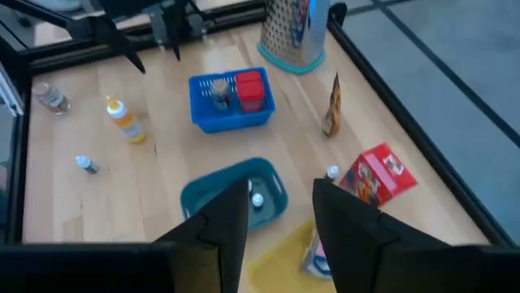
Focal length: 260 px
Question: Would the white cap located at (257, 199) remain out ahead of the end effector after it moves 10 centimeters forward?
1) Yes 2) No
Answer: 1

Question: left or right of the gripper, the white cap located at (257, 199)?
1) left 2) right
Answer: 1

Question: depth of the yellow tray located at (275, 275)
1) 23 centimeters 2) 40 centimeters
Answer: 2

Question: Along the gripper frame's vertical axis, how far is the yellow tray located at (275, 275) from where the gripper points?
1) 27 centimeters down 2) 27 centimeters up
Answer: 1

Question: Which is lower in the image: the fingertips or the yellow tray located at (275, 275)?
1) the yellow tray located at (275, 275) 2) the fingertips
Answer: 1

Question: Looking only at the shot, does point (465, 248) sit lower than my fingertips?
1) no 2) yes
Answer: 2

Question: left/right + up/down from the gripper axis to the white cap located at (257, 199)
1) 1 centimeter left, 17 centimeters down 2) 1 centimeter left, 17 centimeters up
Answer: 1

